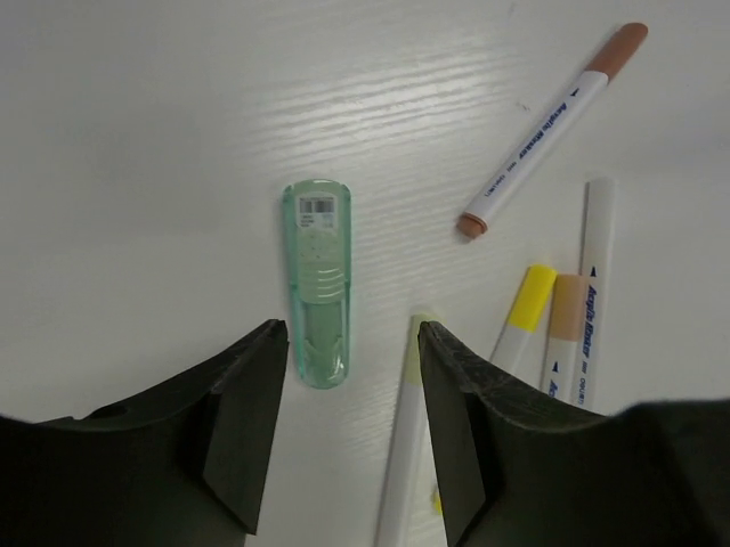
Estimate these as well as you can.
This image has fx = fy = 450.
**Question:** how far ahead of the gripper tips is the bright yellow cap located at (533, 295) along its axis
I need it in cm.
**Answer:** Something like 3.7 cm.

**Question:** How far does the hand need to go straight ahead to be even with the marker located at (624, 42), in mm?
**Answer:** Around 123 mm to go.

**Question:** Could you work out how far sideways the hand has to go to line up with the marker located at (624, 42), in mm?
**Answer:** 120 mm to the right.

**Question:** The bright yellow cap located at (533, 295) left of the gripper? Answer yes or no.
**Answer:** no

